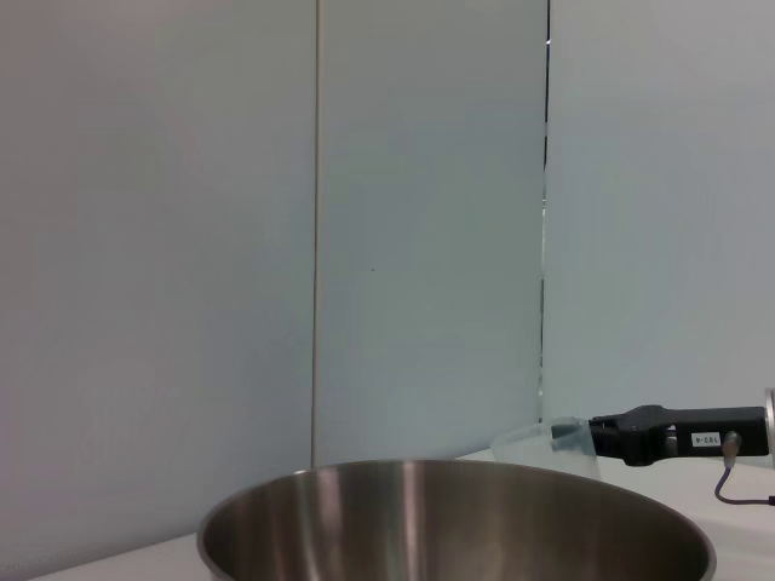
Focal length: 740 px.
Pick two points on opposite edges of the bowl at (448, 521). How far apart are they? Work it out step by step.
Actual size ≈ 21.6 cm
Edges: (204, 520), (689, 520)
Size in the image = 689 - 204 = 485 px
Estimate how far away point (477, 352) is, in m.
0.850
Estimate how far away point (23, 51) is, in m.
0.468
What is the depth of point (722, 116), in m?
0.796
